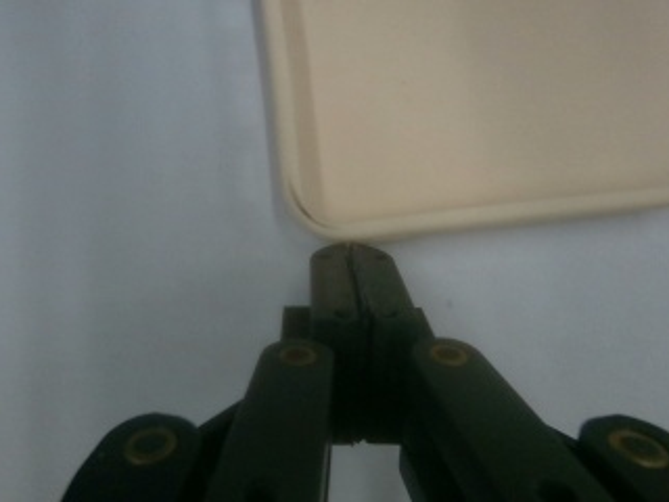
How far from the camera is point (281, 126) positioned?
99 mm

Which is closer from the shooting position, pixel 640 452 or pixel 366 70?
pixel 640 452

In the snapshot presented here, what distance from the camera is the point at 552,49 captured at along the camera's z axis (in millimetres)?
106

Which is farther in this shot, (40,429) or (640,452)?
(40,429)

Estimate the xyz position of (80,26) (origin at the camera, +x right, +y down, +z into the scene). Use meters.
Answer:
(-0.067, -0.060, 0.116)

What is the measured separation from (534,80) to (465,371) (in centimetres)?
7.3

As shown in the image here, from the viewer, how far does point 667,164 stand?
0.10 metres

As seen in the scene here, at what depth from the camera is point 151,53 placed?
116mm

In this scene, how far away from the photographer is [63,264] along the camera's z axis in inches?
4.44

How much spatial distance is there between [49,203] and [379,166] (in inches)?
3.35

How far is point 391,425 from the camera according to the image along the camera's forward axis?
7.7 centimetres

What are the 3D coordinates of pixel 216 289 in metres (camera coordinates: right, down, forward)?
(-0.030, 0.010, 0.113)

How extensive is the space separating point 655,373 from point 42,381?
14.4 cm

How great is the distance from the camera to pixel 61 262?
0.11 m

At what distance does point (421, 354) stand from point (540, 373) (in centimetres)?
4.3

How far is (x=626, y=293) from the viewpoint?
3.91 inches

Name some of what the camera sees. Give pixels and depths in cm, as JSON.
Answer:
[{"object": "beige phone case", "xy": [515, 107], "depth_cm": 10.5}]
